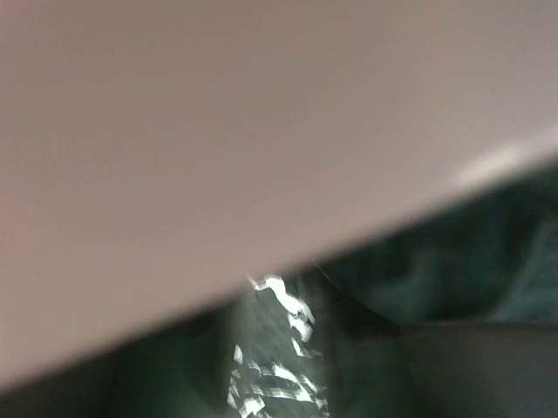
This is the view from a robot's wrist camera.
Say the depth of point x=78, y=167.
Around 4.7 in.

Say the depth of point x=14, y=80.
Around 4.0 in.

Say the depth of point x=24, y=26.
Around 3.7 in.

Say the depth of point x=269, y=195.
Around 5.3 in.

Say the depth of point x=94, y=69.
Around 4.0 in.

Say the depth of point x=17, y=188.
Around 4.7 in.

